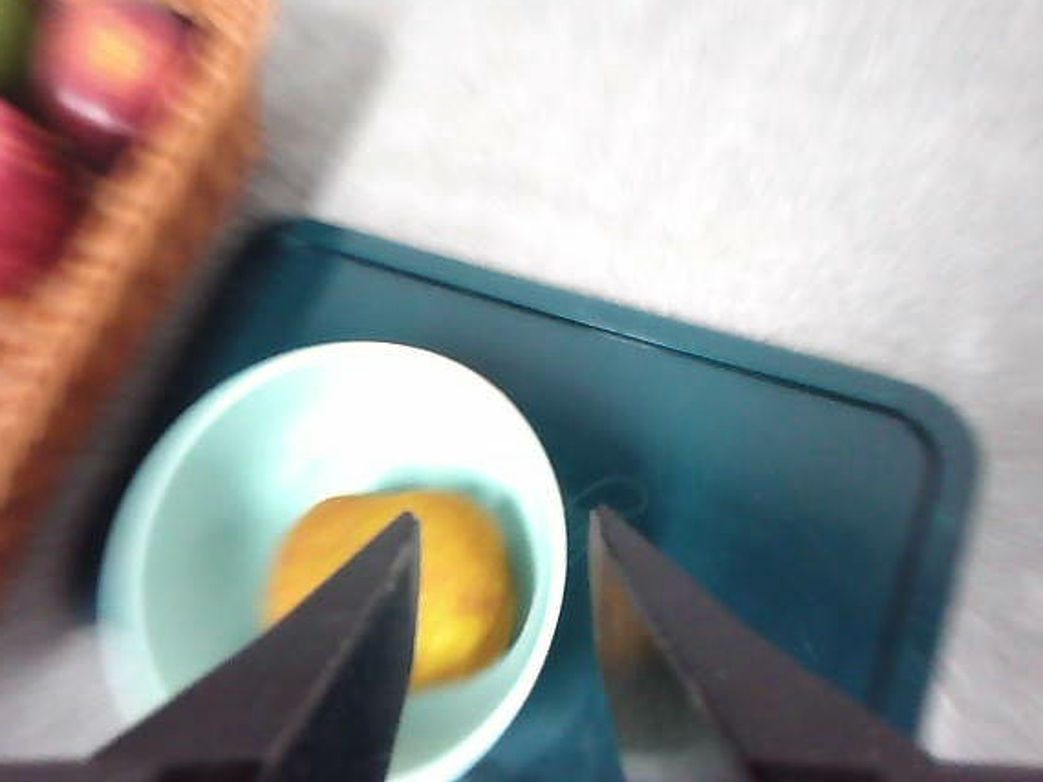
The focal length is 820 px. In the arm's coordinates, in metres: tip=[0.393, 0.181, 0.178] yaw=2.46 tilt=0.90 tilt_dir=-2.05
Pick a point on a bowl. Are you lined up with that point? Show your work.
Bowl: pixel (176, 506)
Going straight down, the gripper lands at: (619, 666)
Error right in the image: about -0.118 m
Error up in the image: about 0.039 m
Image right, in the arm's axes = (cos(yaw), sin(yaw)) = (cos(2.46), sin(2.46)) = (-0.777, 0.630)
Image up, in the arm's axes = (-sin(yaw), cos(yaw)) = (-0.630, -0.777)
Move = error right * image right + error up * image up = -0.118 * (-0.777, 0.630) + 0.039 * (-0.630, -0.777) = (0.067, -0.105) m
Goal = tip + move = (0.393, 0.181) + (0.067, -0.105) = (0.460, 0.076) m
Length of the move = sqrt(0.067^2 + (-0.105)^2) = 0.125 m
Lined up (within 0.02 m)? 0.125 >= 0.02, so no
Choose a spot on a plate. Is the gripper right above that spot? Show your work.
Plate: pixel (762, 451)
Going straight down, the gripper lands at: (619, 666)
Error right in the image: about 0.050 m
Error up in the image: about 0.062 m
Image right, in the arm's axes = (cos(yaw), sin(yaw)) = (cos(2.46), sin(2.46)) = (-0.777, 0.630)
Image up, in the arm's axes = (-sin(yaw), cos(yaw)) = (-0.630, -0.777)
Move = error right * image right + error up * image up = 0.050 * (-0.777, 0.630) + 0.062 * (-0.630, -0.777) = (-0.078, -0.017) m
Goal = tip + move = (0.393, 0.181) + (-0.078, -0.017) = (0.315, 0.164) m
Length of the move = sqrt((-0.078)^2 + (-0.017)^2) = 0.080 m
Lined up (within 0.02 m)? 0.080 >= 0.02, so no
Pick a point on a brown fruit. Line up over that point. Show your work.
Brown fruit: pixel (463, 585)
Going straight down, the gripper lands at: (619, 666)
Error right in the image: about -0.035 m
Error up in the image: about 0.015 m
Image right, in the arm's axes = (cos(yaw), sin(yaw)) = (cos(2.46), sin(2.46)) = (-0.777, 0.630)
Image up, in the arm's axes = (-sin(yaw), cos(yaw)) = (-0.630, -0.777)
Move = error right * image right + error up * image up = -0.035 * (-0.777, 0.630) + 0.015 * (-0.630, -0.777) = (0.018, -0.034) m
Goal = tip + move = (0.393, 0.181) + (0.018, -0.034) = (0.411, 0.147) m
Length of the move = sqrt(0.018^2 + (-0.034)^2) = 0.038 m
Lined up before the move (within 0.02 m)? 0.038 >= 0.02, so no
